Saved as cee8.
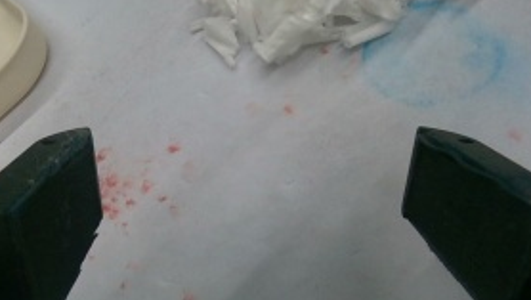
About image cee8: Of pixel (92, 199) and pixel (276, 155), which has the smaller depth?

pixel (92, 199)

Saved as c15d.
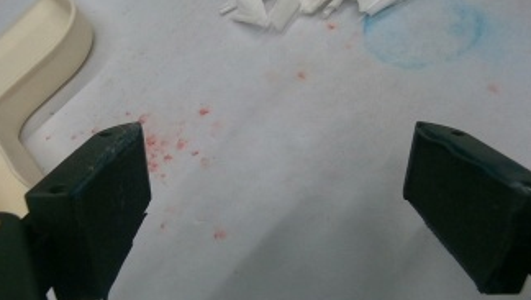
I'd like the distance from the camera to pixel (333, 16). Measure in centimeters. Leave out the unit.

16

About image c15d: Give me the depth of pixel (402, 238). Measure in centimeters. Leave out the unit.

11

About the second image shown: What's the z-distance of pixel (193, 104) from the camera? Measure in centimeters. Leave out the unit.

16

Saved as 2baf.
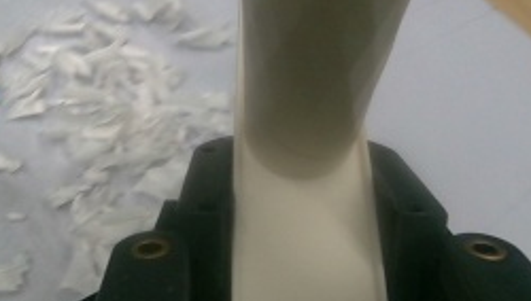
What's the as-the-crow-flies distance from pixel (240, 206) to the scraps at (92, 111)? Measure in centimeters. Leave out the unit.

18

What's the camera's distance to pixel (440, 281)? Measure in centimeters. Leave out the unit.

7

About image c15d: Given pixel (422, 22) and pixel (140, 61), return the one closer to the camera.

pixel (422, 22)

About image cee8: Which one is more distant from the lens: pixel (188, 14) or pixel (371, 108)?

pixel (188, 14)

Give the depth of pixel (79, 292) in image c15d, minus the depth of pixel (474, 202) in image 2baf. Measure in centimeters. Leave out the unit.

-20

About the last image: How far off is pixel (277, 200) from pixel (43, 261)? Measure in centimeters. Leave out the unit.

15

